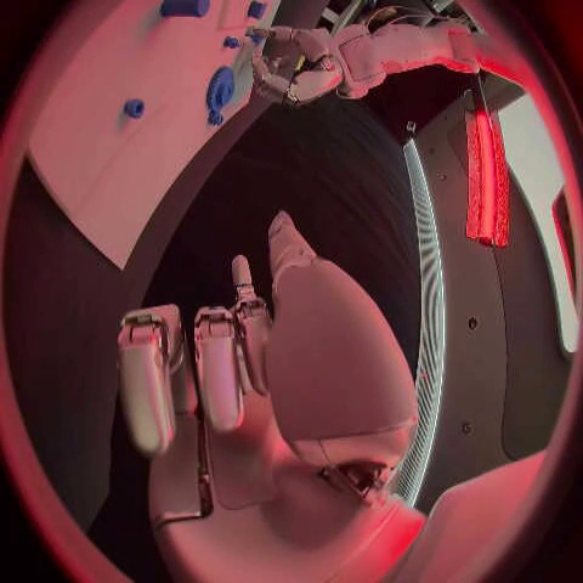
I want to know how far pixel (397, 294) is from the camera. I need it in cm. 109.4
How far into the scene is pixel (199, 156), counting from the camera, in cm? 25.1
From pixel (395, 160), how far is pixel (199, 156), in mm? 2409
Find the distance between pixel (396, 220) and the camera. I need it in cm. 126.7
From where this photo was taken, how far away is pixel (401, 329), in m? 1.064
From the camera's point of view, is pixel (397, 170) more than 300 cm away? no
